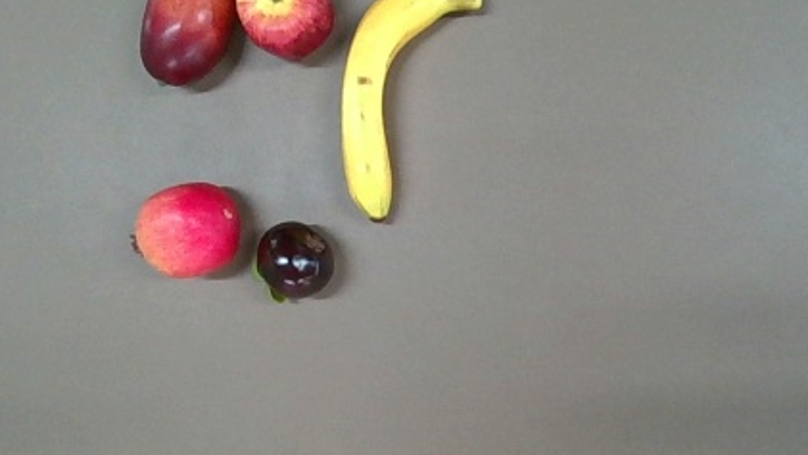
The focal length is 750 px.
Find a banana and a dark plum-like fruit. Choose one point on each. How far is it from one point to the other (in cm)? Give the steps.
Banana: pixel (407, 10), depth ≈ 55.6 cm
Dark plum-like fruit: pixel (292, 254), depth ≈ 56.8 cm
Difference in the image plane ≈ 20.2 cm
Depth difference = 56.8 - 55.6 = 1.2 cm
Straight-line distance = sqrt(difference in the image plane^2 + depth difference^2) = sqrt(20.2^2 + 1.2^2) = 20.2 cm
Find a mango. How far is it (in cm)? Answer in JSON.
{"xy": [190, 16], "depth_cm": 55.2}
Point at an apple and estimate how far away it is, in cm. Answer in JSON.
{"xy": [285, 4], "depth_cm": 53.8}
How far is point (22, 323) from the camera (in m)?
0.651
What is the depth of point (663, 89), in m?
0.578
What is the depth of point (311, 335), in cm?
62.7
